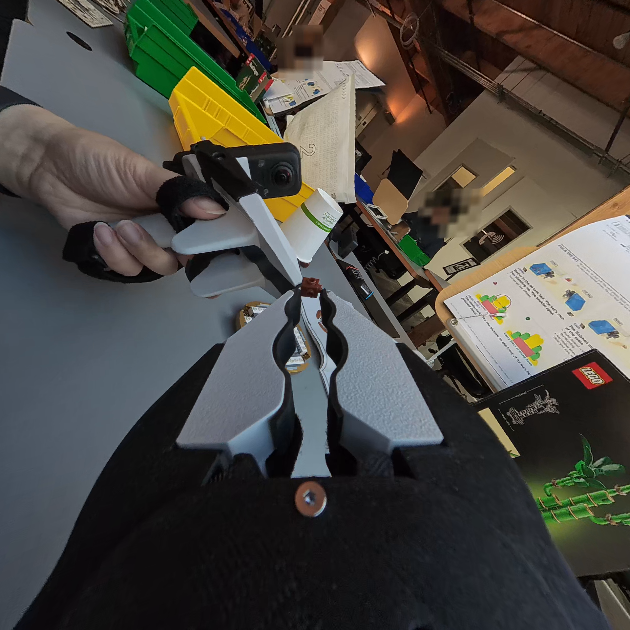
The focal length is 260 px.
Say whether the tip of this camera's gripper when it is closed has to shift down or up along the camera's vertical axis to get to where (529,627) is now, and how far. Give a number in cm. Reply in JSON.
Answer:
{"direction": "down", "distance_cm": 5.7}

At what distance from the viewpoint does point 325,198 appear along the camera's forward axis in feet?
1.478

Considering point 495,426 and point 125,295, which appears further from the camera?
point 495,426

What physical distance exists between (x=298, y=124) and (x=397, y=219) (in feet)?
5.811

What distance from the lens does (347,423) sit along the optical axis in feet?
0.228

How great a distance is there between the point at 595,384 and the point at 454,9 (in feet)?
20.873

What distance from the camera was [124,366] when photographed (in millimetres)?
200

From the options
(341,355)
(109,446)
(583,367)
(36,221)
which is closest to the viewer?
(341,355)

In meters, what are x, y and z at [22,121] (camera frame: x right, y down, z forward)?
(-0.166, -0.110, 0.150)

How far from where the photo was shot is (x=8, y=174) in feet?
0.514

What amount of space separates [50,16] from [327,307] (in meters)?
0.768

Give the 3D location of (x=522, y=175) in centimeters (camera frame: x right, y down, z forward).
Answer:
(310.0, -208.7, 394.2)

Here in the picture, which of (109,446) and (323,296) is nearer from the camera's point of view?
(323,296)

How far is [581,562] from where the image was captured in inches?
11.26

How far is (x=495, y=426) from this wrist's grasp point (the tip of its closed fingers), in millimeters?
370

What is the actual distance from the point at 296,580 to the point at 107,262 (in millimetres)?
202

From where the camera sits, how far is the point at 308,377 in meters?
0.339

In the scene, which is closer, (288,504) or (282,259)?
(288,504)

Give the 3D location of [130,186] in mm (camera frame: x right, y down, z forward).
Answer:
(-115, -80, 165)

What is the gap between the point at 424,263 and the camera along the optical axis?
2.272 metres

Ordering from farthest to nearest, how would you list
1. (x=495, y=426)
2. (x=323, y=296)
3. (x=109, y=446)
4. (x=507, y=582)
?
1. (x=495, y=426)
2. (x=109, y=446)
3. (x=323, y=296)
4. (x=507, y=582)

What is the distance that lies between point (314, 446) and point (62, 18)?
2.764ft

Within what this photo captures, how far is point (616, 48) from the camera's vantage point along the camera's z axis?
9.520 ft

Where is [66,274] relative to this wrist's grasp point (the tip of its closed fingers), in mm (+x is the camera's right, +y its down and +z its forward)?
(-197, -19, 58)

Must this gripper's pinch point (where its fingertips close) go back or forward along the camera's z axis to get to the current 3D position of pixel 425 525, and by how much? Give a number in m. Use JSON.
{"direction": "back", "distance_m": 0.107}

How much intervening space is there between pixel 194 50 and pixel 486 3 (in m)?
5.666

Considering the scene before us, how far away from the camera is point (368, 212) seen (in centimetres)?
210.4
